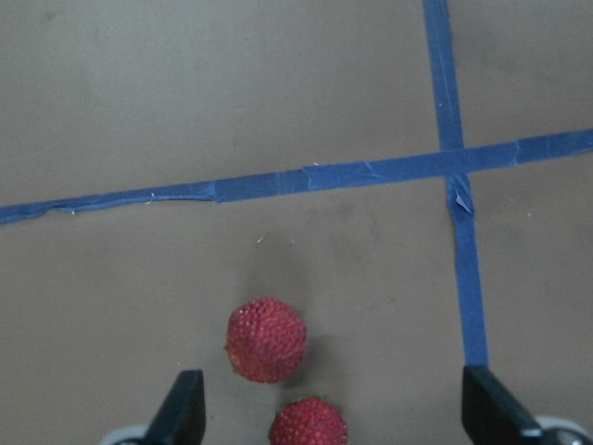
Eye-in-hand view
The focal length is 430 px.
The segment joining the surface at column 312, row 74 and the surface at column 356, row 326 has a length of 10.9 centimeters.
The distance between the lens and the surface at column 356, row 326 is 18.6 centimeters.
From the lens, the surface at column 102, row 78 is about 18.0 centimeters away.
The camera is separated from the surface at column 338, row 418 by 17.0 centimeters.
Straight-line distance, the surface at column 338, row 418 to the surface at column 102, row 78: 17.0 centimeters.
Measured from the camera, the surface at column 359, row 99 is 18.0 centimeters away.
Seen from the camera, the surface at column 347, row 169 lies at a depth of 18.1 centimeters.
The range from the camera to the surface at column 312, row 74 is 17.9 centimeters.
